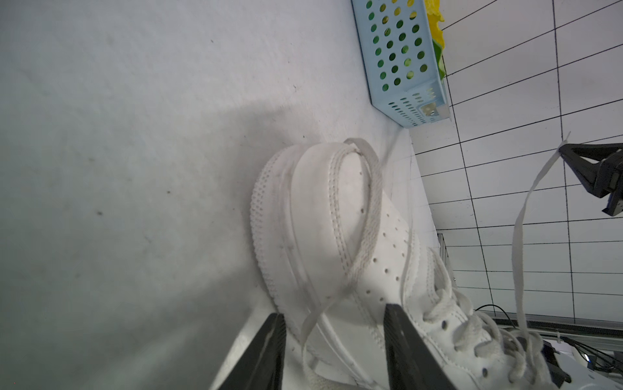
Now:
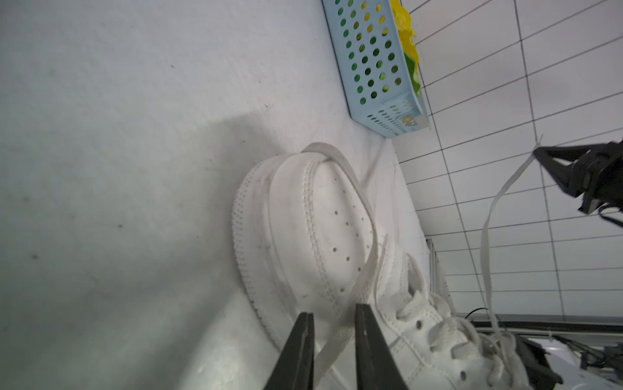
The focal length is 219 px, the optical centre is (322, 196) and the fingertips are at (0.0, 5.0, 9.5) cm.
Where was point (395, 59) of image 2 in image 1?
[421, 45]
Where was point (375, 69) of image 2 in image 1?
[400, 55]
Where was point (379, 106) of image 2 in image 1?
[401, 93]
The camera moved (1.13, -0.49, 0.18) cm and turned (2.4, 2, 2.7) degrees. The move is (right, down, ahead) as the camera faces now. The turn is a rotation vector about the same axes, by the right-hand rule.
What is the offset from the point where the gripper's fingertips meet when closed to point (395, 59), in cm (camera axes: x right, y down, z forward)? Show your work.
In image 1: (421, 45)
Lens distortion: small
Corrected for the turn = (421, 45) rotated by (-2.4, -2, -2.7) degrees = (403, 56)
Parallax in x = 403 - 395 = 8 px, too small to triangulate
Depth: about 25.3 cm
Right of the camera: about 8.4 cm
Down from the camera: about -14.8 cm
Offset = (right, down, depth) - fingertips = (8.4, -14.8, 25.3) - (0.0, 5.0, 9.5) = (8.4, -19.8, 15.8) cm
Would the fingertips close on that exact spot? no
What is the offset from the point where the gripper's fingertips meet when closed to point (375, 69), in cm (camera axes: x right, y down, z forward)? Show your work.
In image 1: (400, 55)
Lens distortion: small
Corrected for the turn = (400, 55) rotated by (-2.4, -2, -2.7) degrees = (383, 66)
Parallax in x = 383 - 375 = 8 px, too small to triangulate
Depth: about 26.6 cm
Right of the camera: about 6.5 cm
Down from the camera: about -14.4 cm
Offset = (right, down, depth) - fingertips = (6.5, -14.4, 26.6) - (0.0, 5.0, 9.5) = (6.5, -19.4, 17.1) cm
Would the fingertips close on that exact spot? no
